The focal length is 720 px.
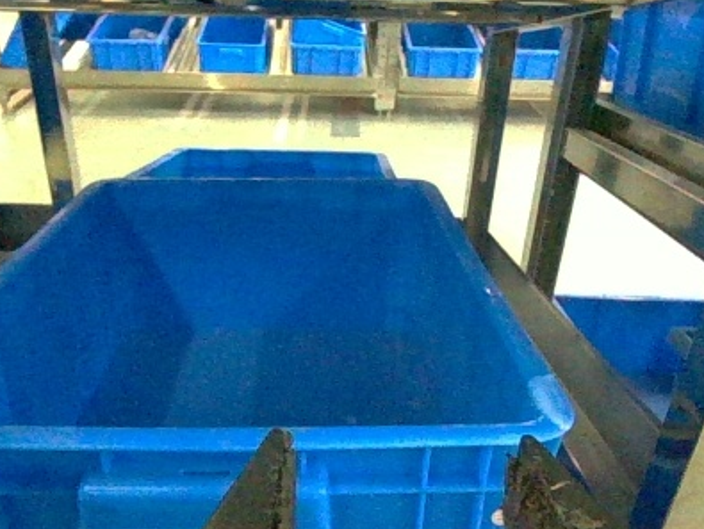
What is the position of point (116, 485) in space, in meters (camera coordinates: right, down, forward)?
(-0.097, 0.092, 0.287)

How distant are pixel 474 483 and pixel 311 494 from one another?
72 mm

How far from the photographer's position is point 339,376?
66.1 cm

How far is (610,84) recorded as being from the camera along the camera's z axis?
110.0cm

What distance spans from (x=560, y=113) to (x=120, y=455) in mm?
870

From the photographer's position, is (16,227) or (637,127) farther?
(16,227)

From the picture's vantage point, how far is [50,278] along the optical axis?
0.515m

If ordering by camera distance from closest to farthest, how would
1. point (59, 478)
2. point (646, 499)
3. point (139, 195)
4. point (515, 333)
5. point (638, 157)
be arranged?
point (59, 478)
point (515, 333)
point (646, 499)
point (139, 195)
point (638, 157)

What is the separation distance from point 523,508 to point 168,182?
638mm

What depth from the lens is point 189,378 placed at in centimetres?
64.9

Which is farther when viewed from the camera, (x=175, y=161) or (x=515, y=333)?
(x=175, y=161)

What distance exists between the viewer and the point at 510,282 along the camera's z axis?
3.178 ft

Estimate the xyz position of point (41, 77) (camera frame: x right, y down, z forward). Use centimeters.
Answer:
(-44.6, -26.8, 102.5)

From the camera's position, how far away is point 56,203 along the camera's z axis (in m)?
1.104

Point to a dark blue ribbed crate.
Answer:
[193,449]

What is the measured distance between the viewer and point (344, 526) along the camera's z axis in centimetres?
31.3

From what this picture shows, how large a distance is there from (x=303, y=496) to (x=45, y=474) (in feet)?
0.360

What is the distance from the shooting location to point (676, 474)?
0.435 meters
